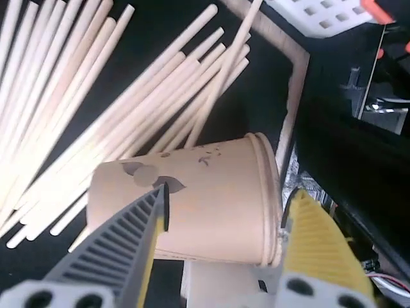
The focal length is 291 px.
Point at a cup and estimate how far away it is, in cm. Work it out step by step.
Position in the image: (205, 199)
Edges: (88, 198), (280, 198)
Span in pixels = 280 - 88 = 192 px
Real span ~ 9.7 cm
Depth = focal length * real span / span in pixels = 291 * 9.7 / 192 = 14.7 cm
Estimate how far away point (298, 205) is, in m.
0.118
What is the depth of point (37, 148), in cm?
20.0
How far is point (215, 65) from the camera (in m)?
0.185
